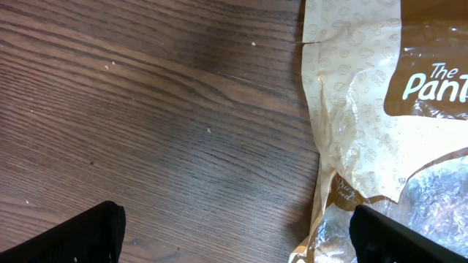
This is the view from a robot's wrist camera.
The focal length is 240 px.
Please estimate the fingertips' distance from the snack bag at (385, 50). A rough figure will do.
Answer:
Close to 10 centimetres.
